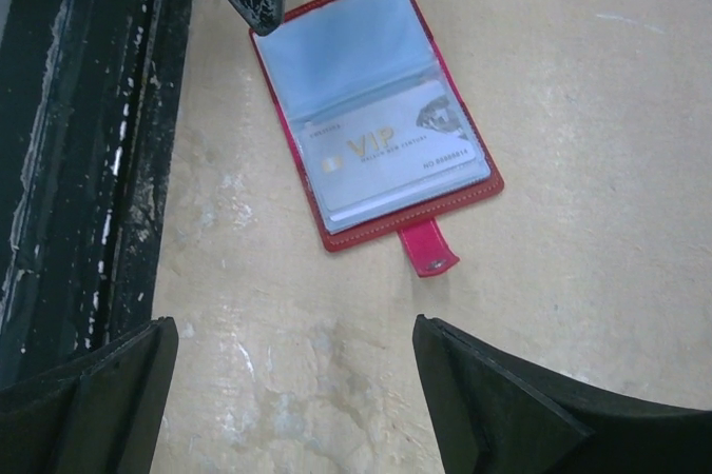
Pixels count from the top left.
Work out how long the pale grey-white credit card near (393, 153) is. (Unit: meters) Reply in plain English.
around 0.093 m
Tell me the distance from the viewpoint to the pale grey-white credit card near (393, 153). (Unit: meters) Reply in plain English.
0.257 m from the camera.
